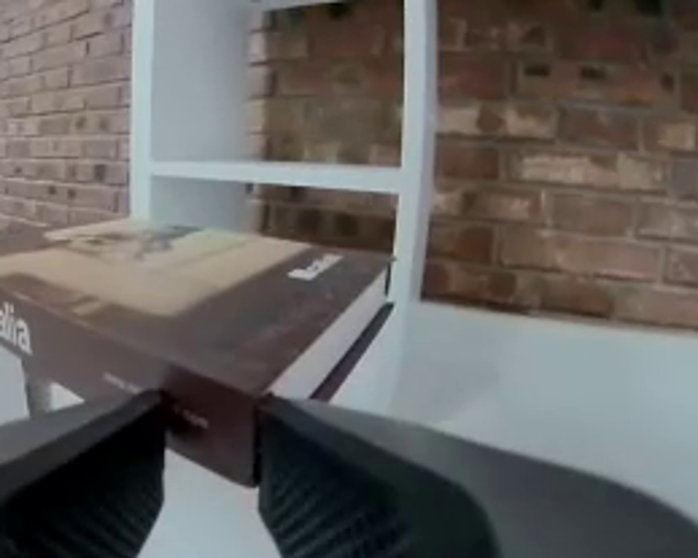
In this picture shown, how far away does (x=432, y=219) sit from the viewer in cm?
62.6

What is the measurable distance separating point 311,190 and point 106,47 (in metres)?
0.568

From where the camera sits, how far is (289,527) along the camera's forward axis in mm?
97

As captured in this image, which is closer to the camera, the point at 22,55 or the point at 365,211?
the point at 365,211

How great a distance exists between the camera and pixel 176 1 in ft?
1.164

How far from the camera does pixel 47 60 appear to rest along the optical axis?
728mm

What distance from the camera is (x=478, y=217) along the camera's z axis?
1.996ft

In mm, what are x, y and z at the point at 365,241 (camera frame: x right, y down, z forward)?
(26, -58, 658)

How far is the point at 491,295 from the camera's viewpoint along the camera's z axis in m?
0.633

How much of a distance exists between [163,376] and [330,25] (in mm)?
628

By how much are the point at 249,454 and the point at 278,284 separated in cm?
6.4

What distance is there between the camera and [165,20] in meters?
0.345

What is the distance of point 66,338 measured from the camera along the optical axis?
11.0 cm

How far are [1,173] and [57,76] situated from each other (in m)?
0.401

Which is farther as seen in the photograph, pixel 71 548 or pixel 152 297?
pixel 152 297

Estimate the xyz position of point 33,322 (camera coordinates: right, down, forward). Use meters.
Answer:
(-0.103, 0.019, 0.112)

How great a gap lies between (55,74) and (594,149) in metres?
1.107

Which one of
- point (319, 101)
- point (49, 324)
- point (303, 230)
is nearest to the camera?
point (49, 324)

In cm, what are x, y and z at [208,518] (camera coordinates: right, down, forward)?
(-11.5, 22.7, 34.7)

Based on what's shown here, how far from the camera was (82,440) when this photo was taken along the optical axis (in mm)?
71

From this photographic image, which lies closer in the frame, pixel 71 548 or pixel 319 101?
pixel 71 548

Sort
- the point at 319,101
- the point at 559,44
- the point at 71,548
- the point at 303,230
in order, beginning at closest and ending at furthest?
the point at 71,548, the point at 559,44, the point at 319,101, the point at 303,230

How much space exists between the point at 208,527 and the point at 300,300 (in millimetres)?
310
